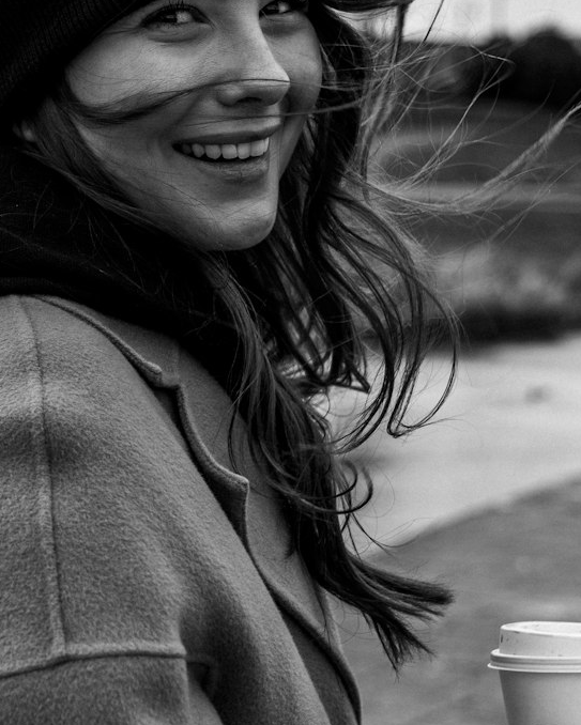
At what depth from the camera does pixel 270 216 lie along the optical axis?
170cm

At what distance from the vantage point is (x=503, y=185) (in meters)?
2.19

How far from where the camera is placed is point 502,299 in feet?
56.4

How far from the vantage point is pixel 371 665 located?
5.67m

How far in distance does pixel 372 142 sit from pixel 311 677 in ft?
2.52

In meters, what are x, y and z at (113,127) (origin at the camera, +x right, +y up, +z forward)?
(-0.17, 0.23, 1.60)

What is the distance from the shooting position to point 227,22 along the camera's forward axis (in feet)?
5.33

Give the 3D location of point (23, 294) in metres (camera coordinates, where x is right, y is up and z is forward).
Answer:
(-0.23, 0.06, 1.43)

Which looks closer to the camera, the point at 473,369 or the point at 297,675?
the point at 297,675

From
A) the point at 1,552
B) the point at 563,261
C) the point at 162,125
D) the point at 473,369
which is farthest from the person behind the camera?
the point at 563,261

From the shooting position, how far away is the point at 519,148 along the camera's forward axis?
31621mm

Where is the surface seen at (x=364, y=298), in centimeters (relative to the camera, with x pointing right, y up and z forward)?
(9, 8, 202)

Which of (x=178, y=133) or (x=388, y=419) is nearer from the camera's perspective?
(x=178, y=133)

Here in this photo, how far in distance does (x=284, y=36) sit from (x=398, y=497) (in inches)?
271

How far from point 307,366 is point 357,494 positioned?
4.82m

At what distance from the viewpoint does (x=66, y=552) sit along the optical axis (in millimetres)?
1282

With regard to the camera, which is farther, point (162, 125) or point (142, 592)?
point (162, 125)

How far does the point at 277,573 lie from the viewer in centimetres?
158

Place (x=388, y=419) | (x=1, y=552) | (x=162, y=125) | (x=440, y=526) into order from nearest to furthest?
(x=1, y=552) → (x=162, y=125) → (x=388, y=419) → (x=440, y=526)

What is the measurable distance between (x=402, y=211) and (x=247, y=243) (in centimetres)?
54

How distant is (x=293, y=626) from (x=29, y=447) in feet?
1.31

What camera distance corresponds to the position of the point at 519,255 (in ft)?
74.3

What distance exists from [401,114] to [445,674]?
3.59 m
